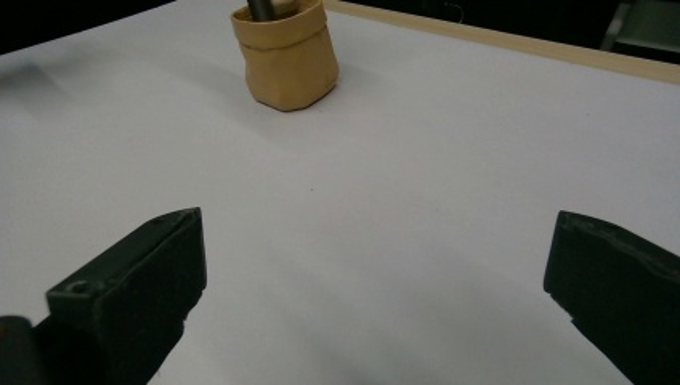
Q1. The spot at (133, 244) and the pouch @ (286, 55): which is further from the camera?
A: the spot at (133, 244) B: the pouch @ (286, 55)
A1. B

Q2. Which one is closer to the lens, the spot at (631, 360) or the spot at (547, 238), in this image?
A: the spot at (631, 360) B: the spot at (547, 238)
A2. A

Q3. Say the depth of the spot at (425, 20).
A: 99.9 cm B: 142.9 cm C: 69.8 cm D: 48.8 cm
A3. D

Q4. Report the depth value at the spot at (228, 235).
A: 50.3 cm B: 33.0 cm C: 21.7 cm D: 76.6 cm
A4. C

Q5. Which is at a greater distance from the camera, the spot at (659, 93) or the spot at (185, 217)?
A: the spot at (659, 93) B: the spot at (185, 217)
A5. A

